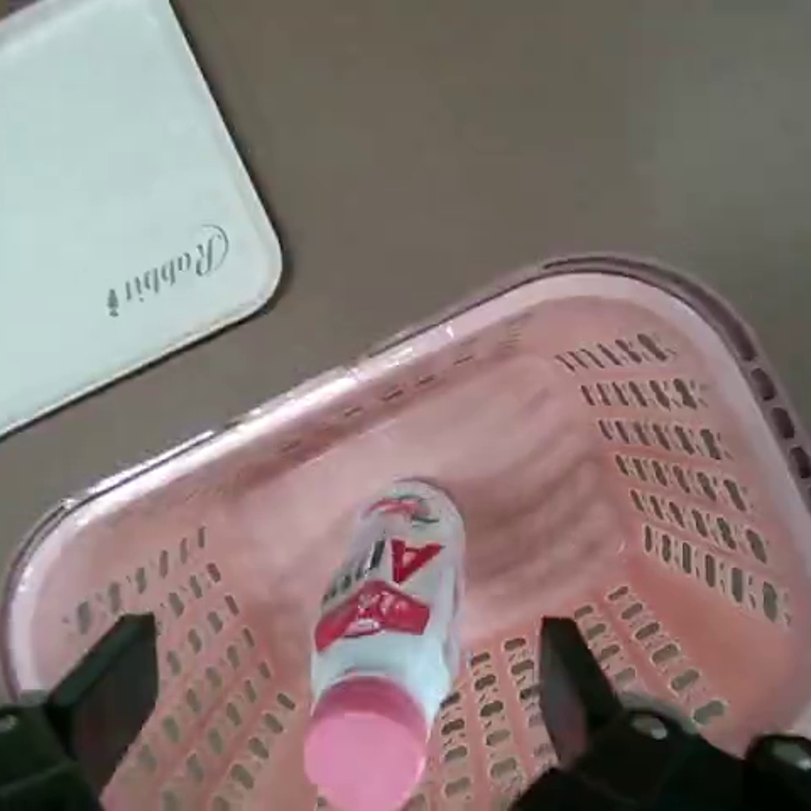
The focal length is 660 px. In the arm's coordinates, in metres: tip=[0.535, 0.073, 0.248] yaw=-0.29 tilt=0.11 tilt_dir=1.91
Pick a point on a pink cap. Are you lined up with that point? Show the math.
Pink cap: at (364, 751)
Where the gripper would land: (398, 503)
Error right in the image ≈ 0.002 m
Error up in the image ≈ -0.034 m
Image right, in the arm's axes = (cos(yaw), sin(yaw)) = (cos(-0.29), sin(-0.29)) = (0.958, -0.286)
Image up, in the arm's axes = (-sin(yaw), cos(yaw)) = (0.286, 0.958)
Move = error right × image right + error up × image up = 0.002 × (0.958, -0.286) + (-0.034) × (0.286, 0.958) = (-0.008, -0.033) m
New position = tip + move = (0.535, 0.073) + (-0.008, -0.033) = (0.527, 0.040) m
Length of the move = √((-0.008)² + (-0.033)²) = 0.034 m
Lined up (within 0.02 m)? 0.034 ≥ 0.02, so no
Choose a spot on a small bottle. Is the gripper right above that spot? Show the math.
Small bottle: at (387, 632)
Where the gripper would land: (398, 503)
Error right in the image ≈ 0.004 m
Error up in the image ≈ -0.018 m
Image right, in the arm's axes = (cos(yaw), sin(yaw)) = (cos(-0.29), sin(-0.29)) = (0.958, -0.286)
Image up, in the arm's axes = (-sin(yaw), cos(yaw)) = (0.286, 0.958)
Move = error right × image right + error up × image up = 0.004 × (0.958, -0.286) + (-0.018) × (0.286, 0.958) = (-0.001, -0.018) m
New position = tip + move = (0.535, 0.073) + (-0.001, -0.018) = (0.534, 0.055) m
Length of the move = √((-0.001)² + (-0.018)²) = 0.018 m
Lined up (within 0.02 m)? 0.018 < 0.02, so yes
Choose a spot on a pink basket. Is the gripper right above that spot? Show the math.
Pink basket: at (597, 409)
Where the gripper would land: (398, 503)
Error right in the image ≈ 0.106 m
Error up in the image ≈ 0.045 m
Image right, in the arm's axes = (cos(yaw), sin(yaw)) = (cos(-0.29), sin(-0.29)) = (0.958, -0.286)
Image up, in the arm's axes = (-sin(yaw), cos(yaw)) = (0.286, 0.958)
Move = error right × image right + error up × image up = 0.106 × (0.958, -0.286) + 0.045 × (0.286, 0.958) = (0.114, 0.013) m
New position = tip + move = (0.535, 0.073) + (0.114, 0.013) = (0.649, 0.086) m
Length of the move = √(0.114² + 0.013²) = 0.115 m
Lined up (within 0.02 m)? 0.115 ≥ 0.02, so no
